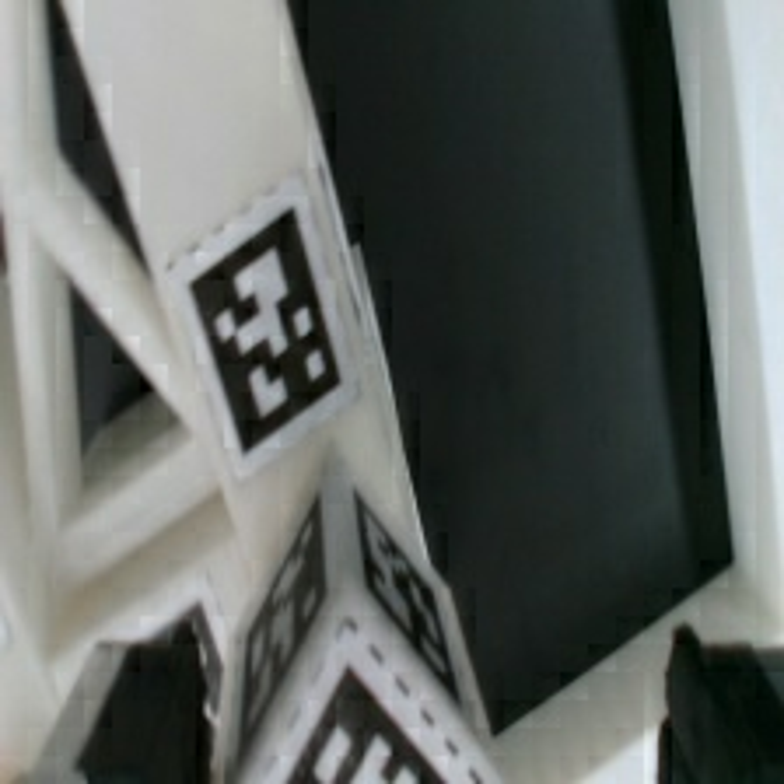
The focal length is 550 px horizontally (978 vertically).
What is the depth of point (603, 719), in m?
0.227
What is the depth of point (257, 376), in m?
0.104
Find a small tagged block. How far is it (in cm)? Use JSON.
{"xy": [257, 299], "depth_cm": 10.2}
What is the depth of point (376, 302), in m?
0.202
